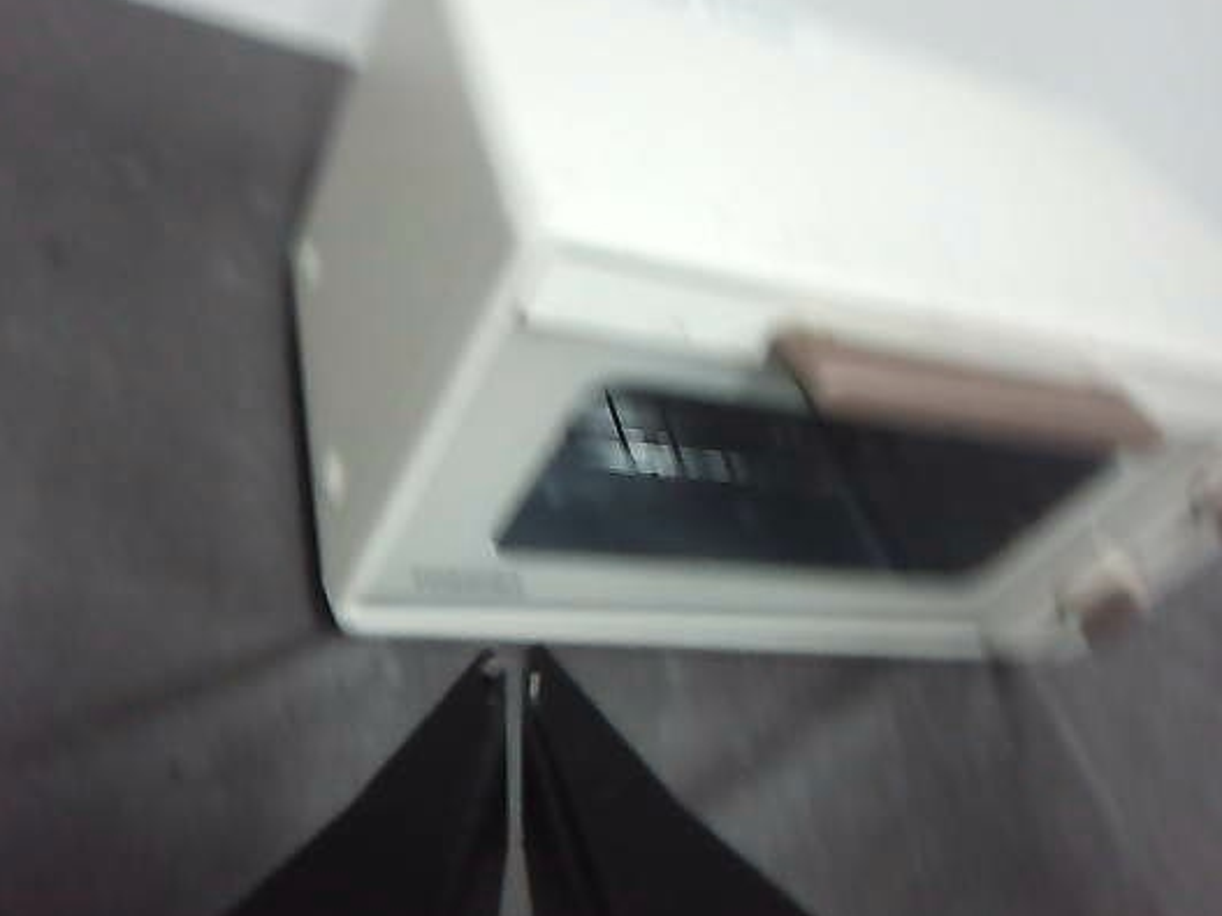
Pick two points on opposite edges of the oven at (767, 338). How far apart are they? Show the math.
Actual size ≈ 24.5 cm
Edges: (754, 649), (781, 35)
Size in pixels = √((781 − 754)² + (649 − 35)²) = 615 px
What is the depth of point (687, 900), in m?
0.071
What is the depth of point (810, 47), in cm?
41.6
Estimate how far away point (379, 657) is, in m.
0.394
